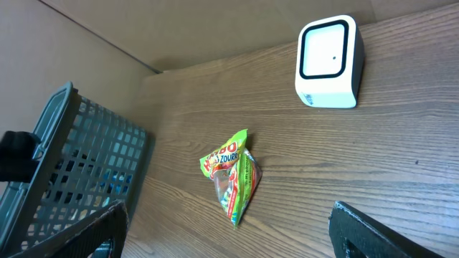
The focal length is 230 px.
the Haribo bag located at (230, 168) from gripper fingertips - 0.341 metres
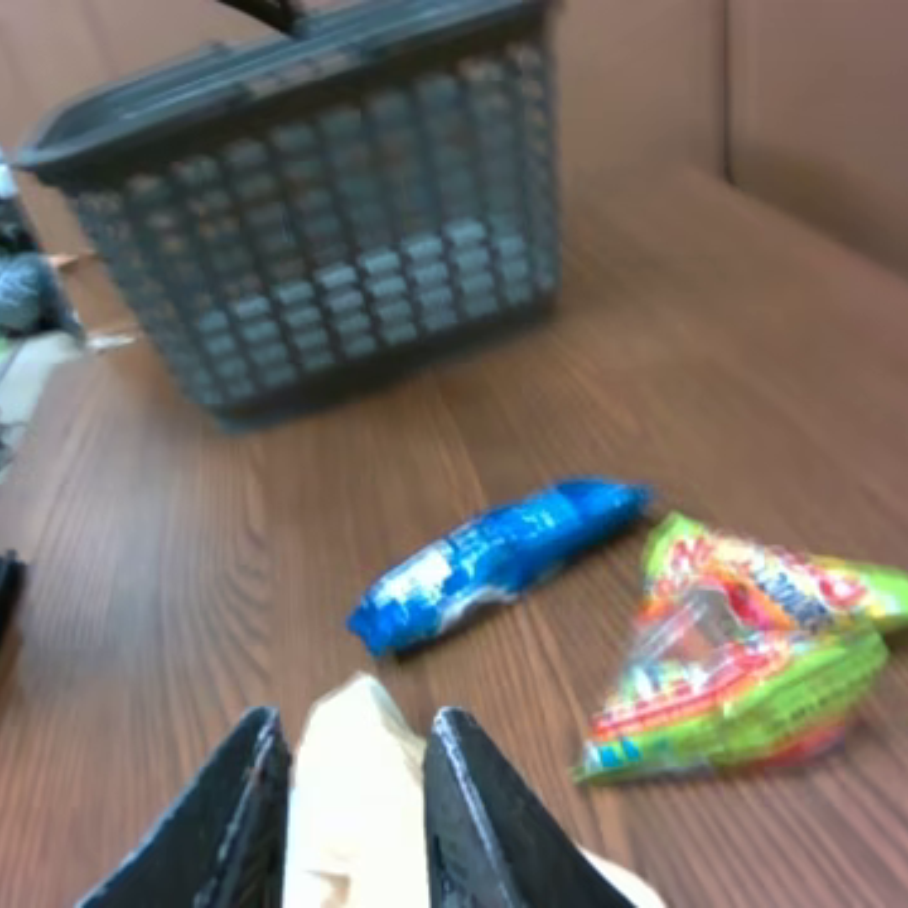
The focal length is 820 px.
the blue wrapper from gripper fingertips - 0.390 metres
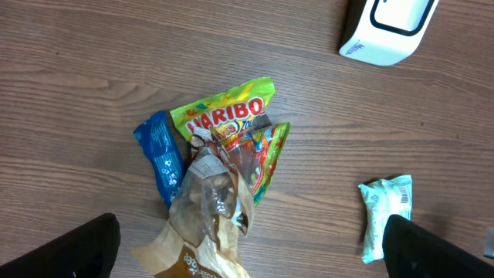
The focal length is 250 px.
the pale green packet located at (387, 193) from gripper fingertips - 0.336 metres
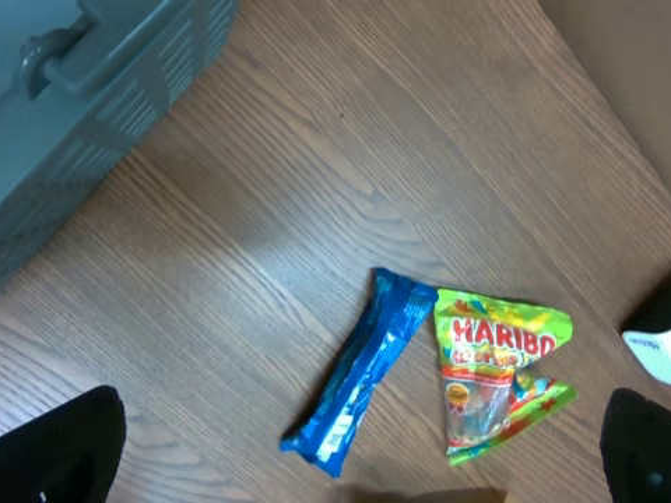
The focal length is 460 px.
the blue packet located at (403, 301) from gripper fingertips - 0.298 metres
